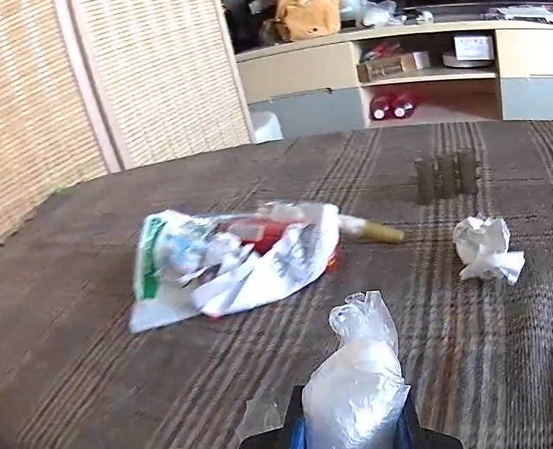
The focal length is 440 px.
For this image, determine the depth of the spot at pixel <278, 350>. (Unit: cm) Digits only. 26.0
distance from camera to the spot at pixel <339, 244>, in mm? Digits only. 348
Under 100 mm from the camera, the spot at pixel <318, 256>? No.
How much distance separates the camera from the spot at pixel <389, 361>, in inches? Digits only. 4.4
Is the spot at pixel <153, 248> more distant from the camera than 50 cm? No.
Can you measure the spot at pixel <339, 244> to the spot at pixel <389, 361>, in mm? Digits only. 239
